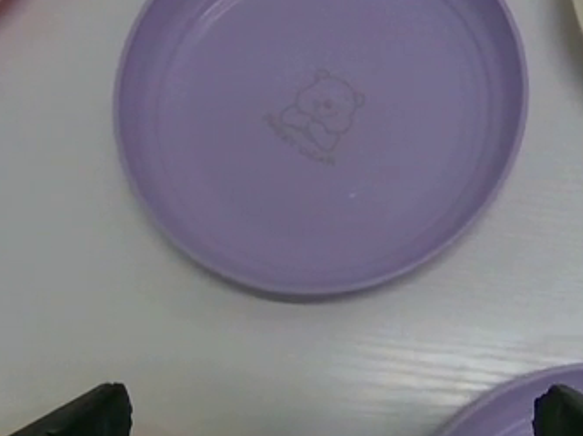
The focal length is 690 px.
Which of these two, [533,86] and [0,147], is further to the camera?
[0,147]

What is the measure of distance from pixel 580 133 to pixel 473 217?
0.076 m

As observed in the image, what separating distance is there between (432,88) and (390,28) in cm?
3.9

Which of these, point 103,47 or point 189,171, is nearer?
point 189,171

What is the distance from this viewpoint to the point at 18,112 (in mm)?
386

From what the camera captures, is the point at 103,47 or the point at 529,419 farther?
the point at 103,47

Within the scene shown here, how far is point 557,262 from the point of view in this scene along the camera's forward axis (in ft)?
1.044

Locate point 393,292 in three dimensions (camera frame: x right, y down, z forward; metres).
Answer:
(0.049, 0.036, 0.327)

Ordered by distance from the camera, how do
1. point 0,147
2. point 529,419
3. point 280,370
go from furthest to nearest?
1. point 0,147
2. point 280,370
3. point 529,419

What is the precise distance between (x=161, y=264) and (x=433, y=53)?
17.4 centimetres

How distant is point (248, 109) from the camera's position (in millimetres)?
363

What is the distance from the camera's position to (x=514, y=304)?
1.037 feet

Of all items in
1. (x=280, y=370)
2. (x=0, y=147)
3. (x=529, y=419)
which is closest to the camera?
(x=529, y=419)

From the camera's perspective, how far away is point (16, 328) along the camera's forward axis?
35.2cm

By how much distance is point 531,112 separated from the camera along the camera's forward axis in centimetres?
34.1

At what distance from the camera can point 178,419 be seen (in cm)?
32.6

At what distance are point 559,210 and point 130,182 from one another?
0.207 meters

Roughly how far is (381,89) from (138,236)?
0.471 ft

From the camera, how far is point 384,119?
350 mm

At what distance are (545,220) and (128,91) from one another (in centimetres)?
21.6

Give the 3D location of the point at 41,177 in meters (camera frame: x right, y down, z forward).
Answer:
(-0.130, -0.020, 0.373)

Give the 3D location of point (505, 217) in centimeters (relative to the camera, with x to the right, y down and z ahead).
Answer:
(10.4, 0.0, 32.8)

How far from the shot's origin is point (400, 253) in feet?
1.069
